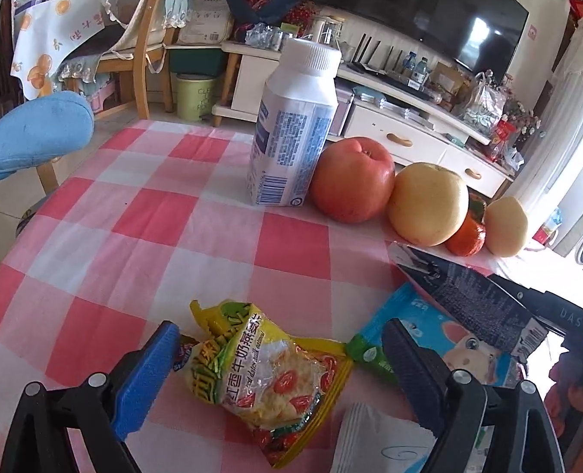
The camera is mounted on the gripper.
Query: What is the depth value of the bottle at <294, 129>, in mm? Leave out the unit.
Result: 172
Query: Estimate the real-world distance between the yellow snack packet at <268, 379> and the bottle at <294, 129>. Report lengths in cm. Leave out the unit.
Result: 15.2
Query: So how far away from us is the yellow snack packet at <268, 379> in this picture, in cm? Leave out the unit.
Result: 9.9
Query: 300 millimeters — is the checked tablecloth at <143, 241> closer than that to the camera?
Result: yes
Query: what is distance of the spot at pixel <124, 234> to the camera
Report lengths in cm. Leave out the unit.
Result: 16.8
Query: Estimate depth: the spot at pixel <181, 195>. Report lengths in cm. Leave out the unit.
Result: 20.9
